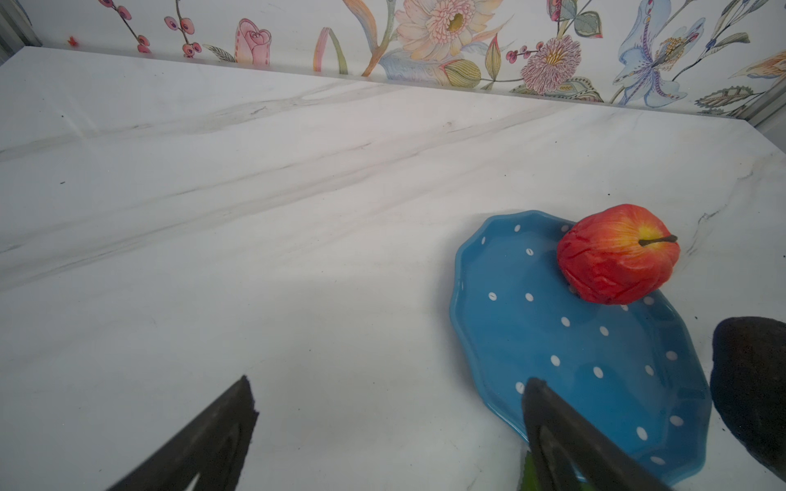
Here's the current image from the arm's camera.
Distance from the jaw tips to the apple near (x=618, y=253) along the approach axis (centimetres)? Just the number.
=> 10.2
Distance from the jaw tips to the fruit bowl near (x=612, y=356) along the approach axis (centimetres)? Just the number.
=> 8.9
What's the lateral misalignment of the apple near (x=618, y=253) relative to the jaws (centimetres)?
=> right by 15.7
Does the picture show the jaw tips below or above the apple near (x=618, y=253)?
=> below
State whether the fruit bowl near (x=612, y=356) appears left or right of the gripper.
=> right
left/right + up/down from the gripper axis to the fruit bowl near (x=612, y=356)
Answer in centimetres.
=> right by 17.3; down by 8.4
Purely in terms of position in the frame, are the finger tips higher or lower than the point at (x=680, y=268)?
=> lower
